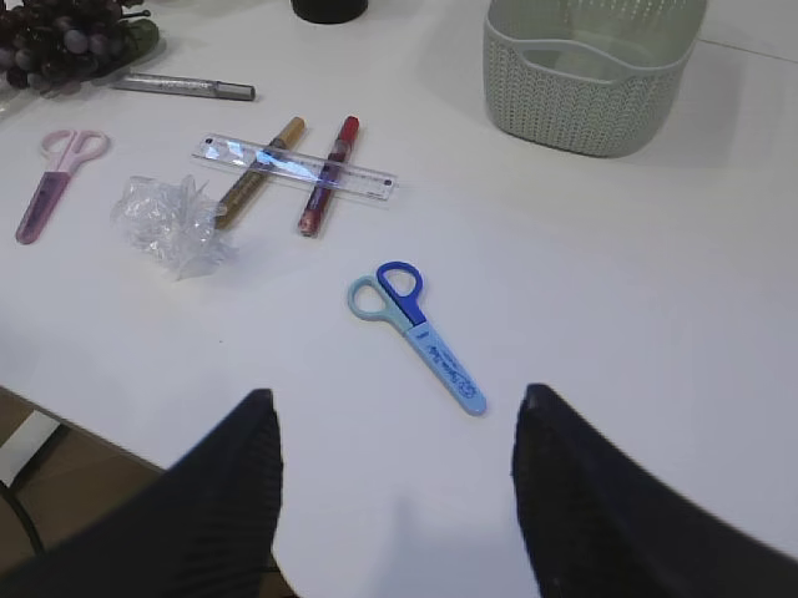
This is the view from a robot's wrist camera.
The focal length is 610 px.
The separation between the fingertips and the blue scissors at <418, 334> measures 10 inches.
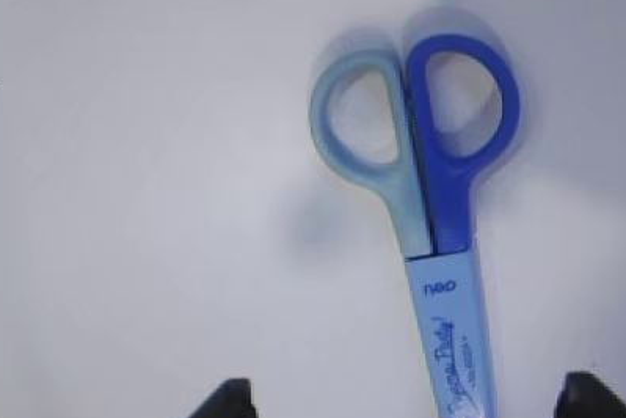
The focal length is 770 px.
The separation between the fingertips and the blue-handled scissors at <435, 225> measures 3 inches.
